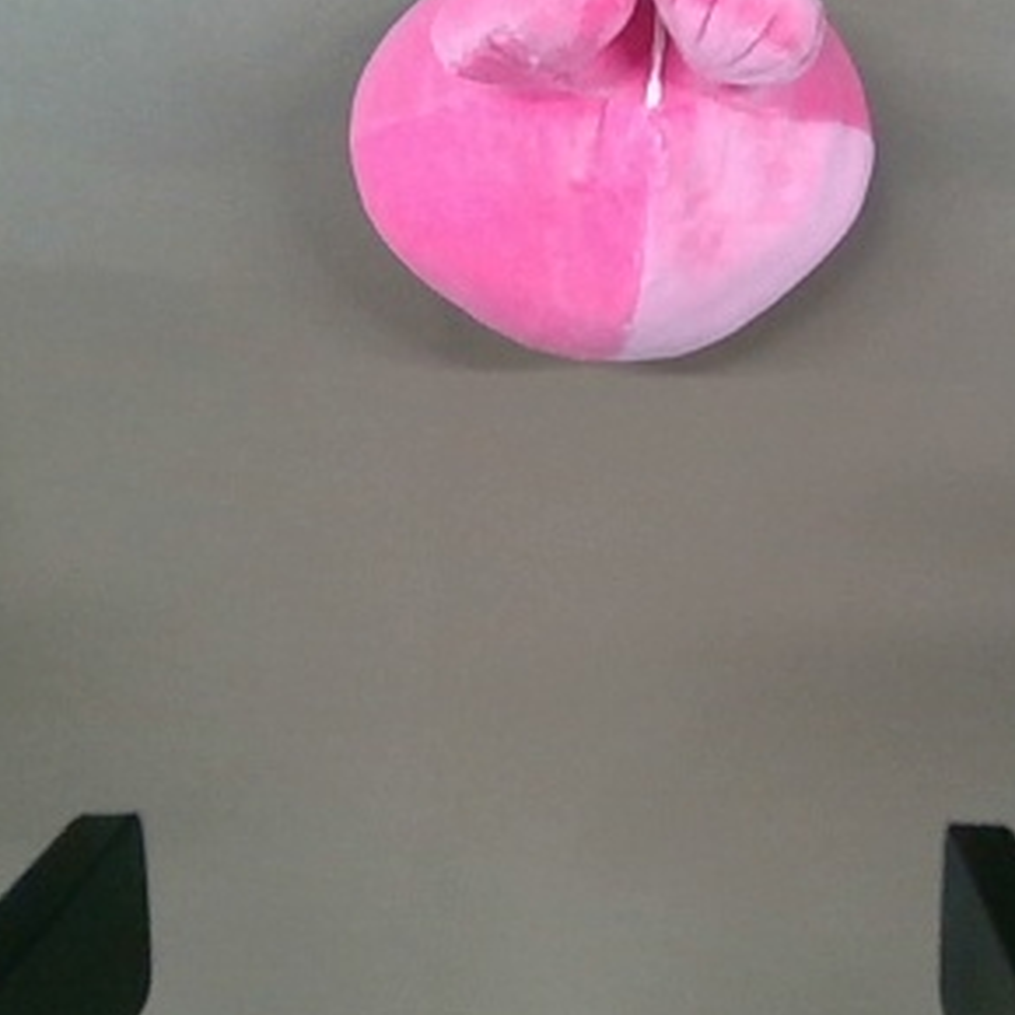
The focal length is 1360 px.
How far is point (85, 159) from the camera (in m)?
0.552
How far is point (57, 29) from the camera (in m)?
0.544
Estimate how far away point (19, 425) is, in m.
0.568
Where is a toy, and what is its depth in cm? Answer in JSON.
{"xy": [614, 134], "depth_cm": 42.3}
